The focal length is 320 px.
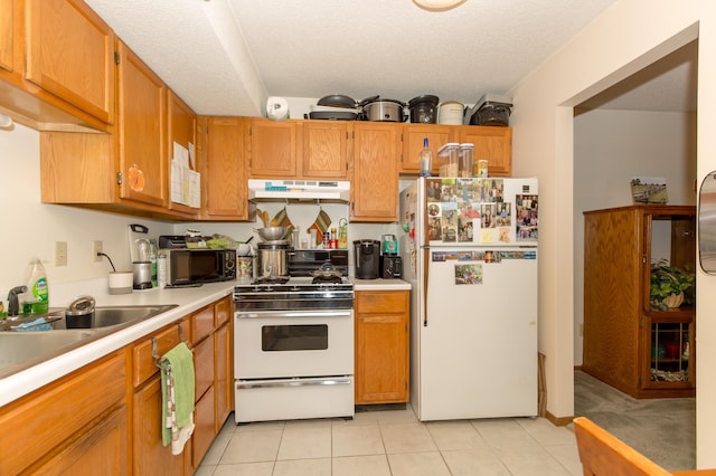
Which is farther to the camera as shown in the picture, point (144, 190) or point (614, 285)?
point (614, 285)

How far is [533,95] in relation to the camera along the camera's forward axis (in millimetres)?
2479

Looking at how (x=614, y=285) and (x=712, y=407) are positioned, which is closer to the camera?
(x=712, y=407)

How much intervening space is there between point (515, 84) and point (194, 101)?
250 centimetres

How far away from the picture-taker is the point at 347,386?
2.20 meters

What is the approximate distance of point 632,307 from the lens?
8.52 ft

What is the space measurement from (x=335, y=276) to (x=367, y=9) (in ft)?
5.49

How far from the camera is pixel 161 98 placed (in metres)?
1.93

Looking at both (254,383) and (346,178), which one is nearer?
(254,383)

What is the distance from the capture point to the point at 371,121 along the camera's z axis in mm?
2682

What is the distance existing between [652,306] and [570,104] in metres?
1.81

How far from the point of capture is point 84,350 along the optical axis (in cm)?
91

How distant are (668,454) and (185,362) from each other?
8.89 feet

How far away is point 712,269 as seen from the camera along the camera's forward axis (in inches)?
49.4

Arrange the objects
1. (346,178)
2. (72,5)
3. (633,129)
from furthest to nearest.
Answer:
(633,129) → (346,178) → (72,5)

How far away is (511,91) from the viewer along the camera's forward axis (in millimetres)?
2754

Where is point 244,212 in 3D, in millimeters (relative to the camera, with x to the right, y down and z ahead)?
(-906, -201, 2584)

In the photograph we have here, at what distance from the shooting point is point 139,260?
2.14 metres

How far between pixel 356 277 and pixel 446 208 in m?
0.94

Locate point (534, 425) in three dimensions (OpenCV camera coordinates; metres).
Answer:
(1.19, 1.27, 2.19)

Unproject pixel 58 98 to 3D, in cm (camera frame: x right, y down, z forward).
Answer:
(-110, -51, 120)

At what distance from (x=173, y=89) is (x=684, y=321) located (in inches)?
165

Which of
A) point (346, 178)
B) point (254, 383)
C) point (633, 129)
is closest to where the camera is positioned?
point (254, 383)
